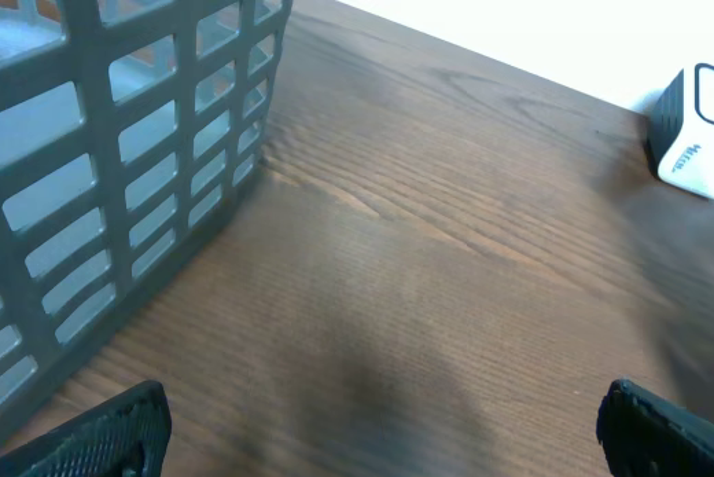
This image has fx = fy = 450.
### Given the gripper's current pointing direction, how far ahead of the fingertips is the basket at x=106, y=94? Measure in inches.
~2.1 inches

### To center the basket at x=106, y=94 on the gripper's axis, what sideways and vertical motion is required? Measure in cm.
Left by 7.4 centimeters / up by 5.7 centimeters

